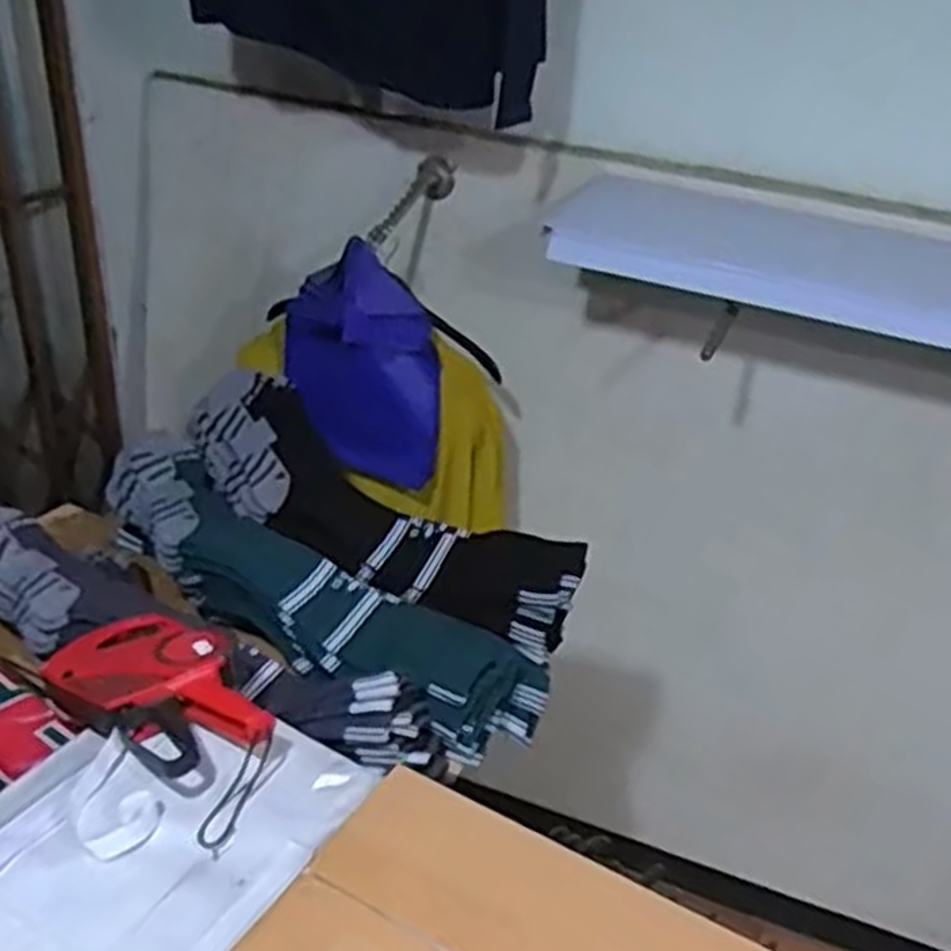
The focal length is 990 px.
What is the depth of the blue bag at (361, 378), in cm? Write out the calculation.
Opposite edges: (361, 237), (361, 474)
True size: about 34.8 cm
Size in pixels = 474 - 237 = 237 px
Depth = focal length * true size / size in pixels = 990 * 34.8 / 237 = 145.4 cm
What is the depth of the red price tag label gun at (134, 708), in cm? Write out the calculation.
Opposite edges: (53, 653), (235, 834)
True size: about 21.9 cm
Size in pixels = sqrt((235 - 53)^2 + (834 - 653)^2) = 257 px
Depth = focal length * true size / size in pixels = 990 * 21.9 / 257 = 84.4 cm
